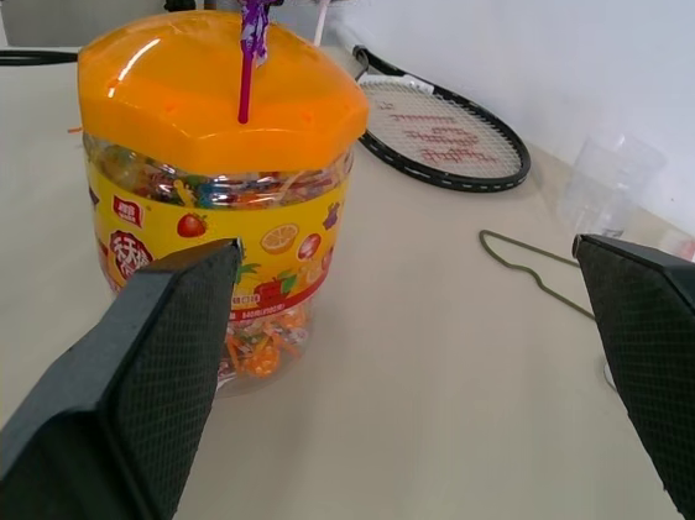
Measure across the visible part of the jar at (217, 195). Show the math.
Physical size ~ 13.8 cm
Endpoints: (86, 163), (338, 226)
Apparent size = sqrt((338 - 86)**2 + (226 - 163)**2) = 260 px
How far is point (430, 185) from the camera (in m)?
0.604
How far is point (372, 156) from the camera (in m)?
0.632
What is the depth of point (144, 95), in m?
0.216
